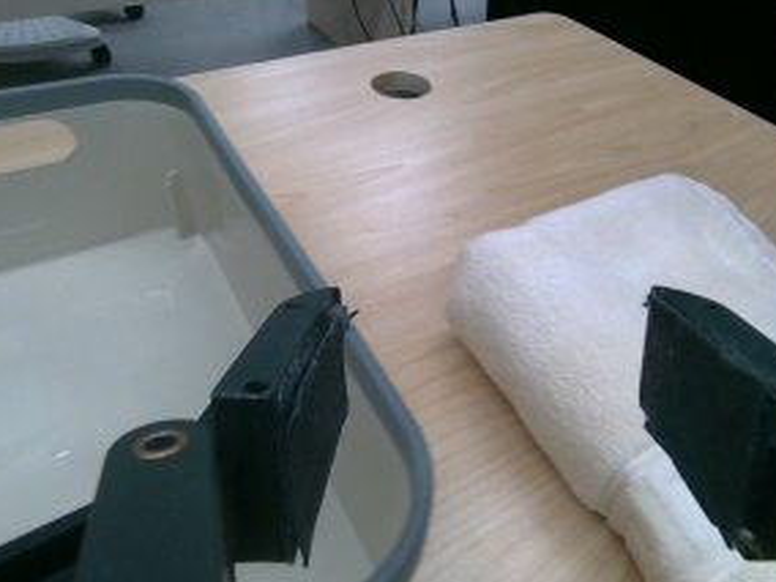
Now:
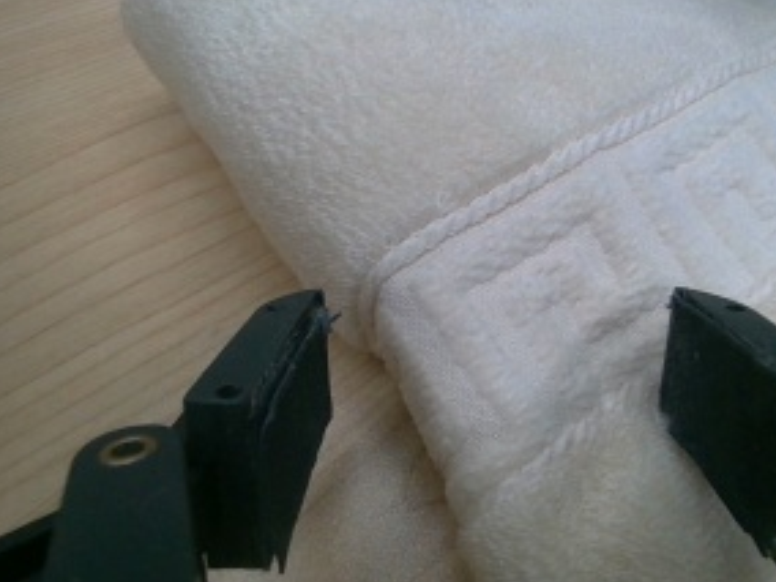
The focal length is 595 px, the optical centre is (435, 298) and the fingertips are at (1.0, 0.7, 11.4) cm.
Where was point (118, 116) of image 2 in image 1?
[419, 348]
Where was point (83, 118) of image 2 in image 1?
[400, 348]
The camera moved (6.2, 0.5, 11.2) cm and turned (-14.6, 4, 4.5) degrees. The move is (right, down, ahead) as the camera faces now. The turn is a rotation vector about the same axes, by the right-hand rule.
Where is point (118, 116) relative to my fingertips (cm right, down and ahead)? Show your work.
Same point in image 1: (419, 348)
Lens distortion: small
Without the rotation = (419, 348) rotated by (14.6, -4, -4.5) degrees = (375, 198)
Shift in x = 375 − 118 = 257 px
Pixels from centre = 375 − 435 = -60 px
Depth = (focal length × move right − pixels from centre × move ahead) ÷ shift = (595 × 6.2 − (-60) × 11.2) ÷ 257 = (3689 − (-672)) ÷ 257 = 4361 ÷ 257 = 17.0 cm
Right of the camera = (x − centre x) × depth ÷ focal length = (118 − 435) × 17.0 ÷ 595 = -9.1 cm
Down from the camera = (y − centre y) × depth ÷ focal length = (116 − 298) × 17.0 ÷ 595 = -5.2 cm
Offset = (right, down, depth) − fingertips = (-9.1, -5.2, 17.0) − (1.0, 0.7, 11.4) = (-10.1, -5.9, 5.6) cm
Would the fingertips close on that exact spot? no
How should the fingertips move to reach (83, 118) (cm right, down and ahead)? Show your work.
Same point in image 1: (400, 348)
Lens distortion: small
Without the rotation = (400, 348) rotated by (14.6, -4, -4.5) degrees = (355, 200)
Shift in x = 355 − 83 = 272 px
Pixels from centre = 355 − 435 = -80 px
Depth = (focal length × move right − pixels from centre × move ahead) ÷ shift = (595 × 6.2 − (-80) × 11.2) ÷ 272 = (3689 − (-896)) ÷ 272 = 4585 ÷ 272 = 16.9 cm
Right of the camera = (x − centre x) × depth ÷ focal length = (83 − 435) × 16.9 ÷ 595 = -10.0 cm
Down from the camera = (y − centre y) × depth ÷ focal length = (118 − 298) × 16.9 ÷ 595 = -5.1 cm
Offset = (right, down, depth) − fingertips = (-10.0, -5.1, 16.9) − (1.0, 0.7, 11.4) = (-11.0, -5.8, 5.5) cm
Would the fingertips close on that exact spot? no
